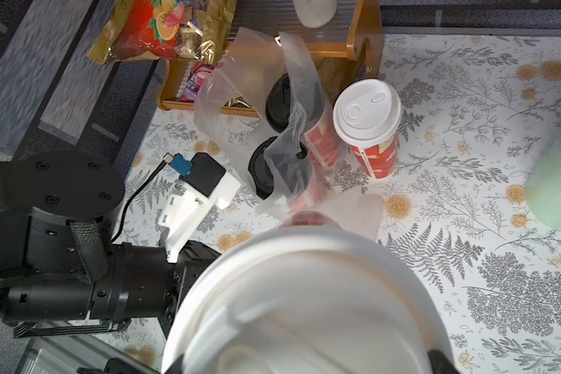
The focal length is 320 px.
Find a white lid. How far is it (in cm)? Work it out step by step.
Pixel: (366, 109)
Endpoints: (334, 123), (400, 102)
Span in the image = sqrt((400 - 334)^2 + (123 - 102)^2) = 69 px
Real span ≈ 8.5 cm
Depth = focal length * real span / span in the image = 320 * 8.5 / 69 = 39.4 cm
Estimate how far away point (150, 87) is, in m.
0.81
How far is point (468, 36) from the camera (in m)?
0.60
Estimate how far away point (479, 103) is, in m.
0.55
